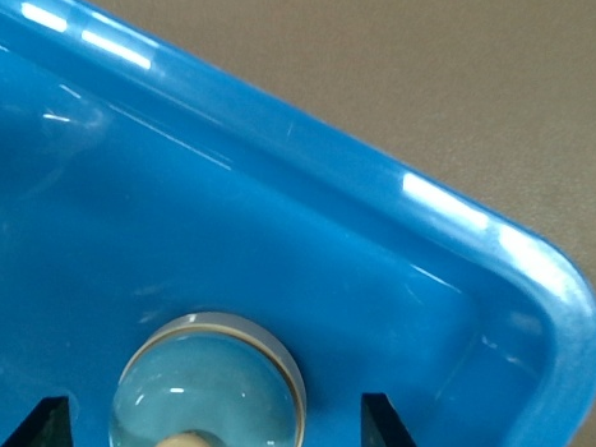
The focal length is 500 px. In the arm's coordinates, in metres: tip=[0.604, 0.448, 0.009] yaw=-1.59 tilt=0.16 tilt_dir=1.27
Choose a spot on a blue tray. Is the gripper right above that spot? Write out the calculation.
Blue tray: at (64, 187)
Where the gripper would land: (215, 404)
Gap right in the picture ≈ -0.054 m
Gap up in the picture ≈ 0.073 m
Picture right, in the arm's axes = (cos(yaw), sin(yaw)) = (cos(-1.59), sin(-1.59)) = (-0.019, -1.000)
Picture up, in the arm's axes = (-sin(yaw), cos(yaw)) = (1.000, -0.019)
Move = gap right * picture right + gap up * picture up = -0.054 * (-0.019, -1.000) + 0.073 * (1.000, -0.019) = (0.074, 0.053) m
New position = tip + move = (0.604, 0.448) + (0.074, 0.053) = (0.678, 0.501) m
Distance to move = sqrt(0.074^2 + 0.053^2) = 0.091 m
Lined up (within 0.02 m)? 0.091 >= 0.02, so no
